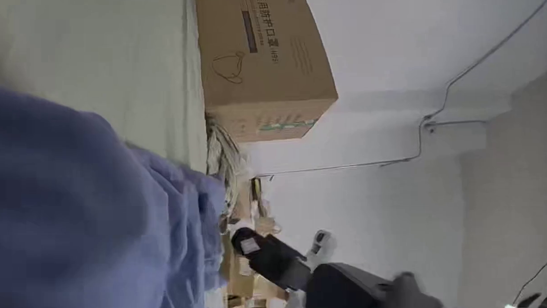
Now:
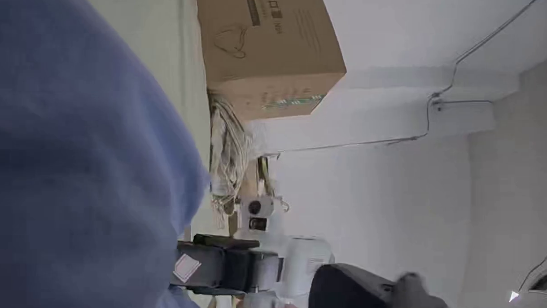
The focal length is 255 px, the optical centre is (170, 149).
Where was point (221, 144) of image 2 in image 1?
[217, 166]
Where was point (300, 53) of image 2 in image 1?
[294, 79]
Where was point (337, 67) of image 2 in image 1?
[329, 93]
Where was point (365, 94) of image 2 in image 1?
[358, 117]
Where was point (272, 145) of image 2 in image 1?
[265, 167]
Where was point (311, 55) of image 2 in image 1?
[304, 82]
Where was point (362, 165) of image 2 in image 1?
[354, 187]
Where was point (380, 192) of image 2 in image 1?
[372, 214]
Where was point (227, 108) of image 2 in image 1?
[223, 131]
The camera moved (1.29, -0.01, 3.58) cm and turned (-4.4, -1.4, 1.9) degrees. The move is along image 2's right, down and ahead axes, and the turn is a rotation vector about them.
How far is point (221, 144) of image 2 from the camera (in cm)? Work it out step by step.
Match in image 1: (217, 166)
Lens distortion: small
With the camera's turn undone = (217, 166) rotated by (4.4, 1.4, -1.9) degrees = (224, 145)
Disparity in x = 224 - 221 = 3 px, too small to triangulate
Depth by eye ≈ 76.6 cm
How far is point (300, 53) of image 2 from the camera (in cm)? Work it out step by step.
Match in image 1: (294, 79)
Lens distortion: too large to triangulate
Depth by eye ≈ 74.7 cm
